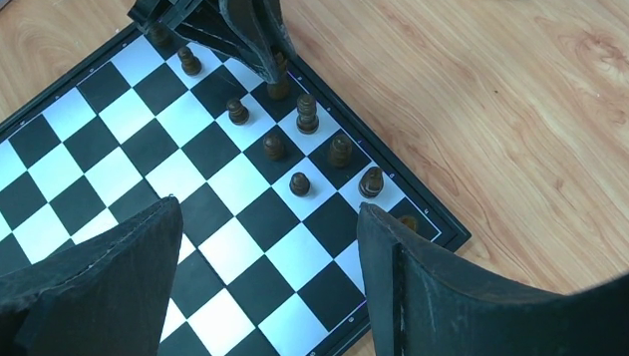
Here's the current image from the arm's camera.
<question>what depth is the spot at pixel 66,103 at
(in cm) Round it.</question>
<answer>34 cm.</answer>
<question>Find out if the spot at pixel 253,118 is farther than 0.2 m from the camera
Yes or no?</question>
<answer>Yes.</answer>
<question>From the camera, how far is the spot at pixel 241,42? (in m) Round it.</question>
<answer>It's 0.28 m away.</answer>
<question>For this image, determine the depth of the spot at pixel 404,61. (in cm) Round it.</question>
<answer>37 cm from the camera.</answer>
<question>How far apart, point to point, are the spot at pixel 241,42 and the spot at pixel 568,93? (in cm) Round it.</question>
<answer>Looks like 27 cm.</answer>
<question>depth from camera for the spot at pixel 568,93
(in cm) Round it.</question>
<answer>I'd estimate 36 cm.</answer>
